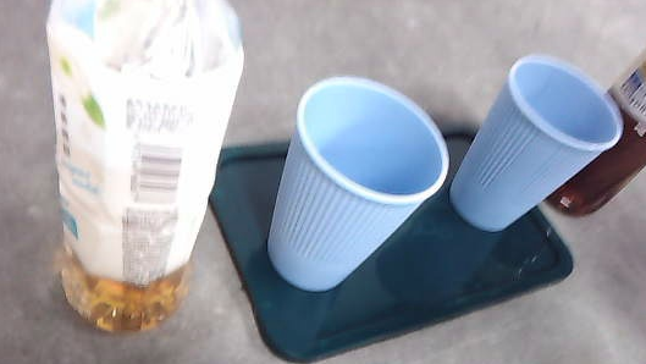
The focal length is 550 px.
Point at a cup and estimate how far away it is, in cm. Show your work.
Position in the image: (368, 154)
Edge pixels: (338, 282), (384, 86)
Size in the image = √((384 - 338)² + (282 - 86)²) = 201 px
Real size ≈ 12.0 cm
Distance from the camera = focal length × real size / size in the image = 550 × 12.0 / 201 = 32.8 cm
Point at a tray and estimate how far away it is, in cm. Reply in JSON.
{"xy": [441, 269], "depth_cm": 39.9}
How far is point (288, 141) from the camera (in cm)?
41.8
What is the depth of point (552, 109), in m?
0.41
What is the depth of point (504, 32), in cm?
63.4
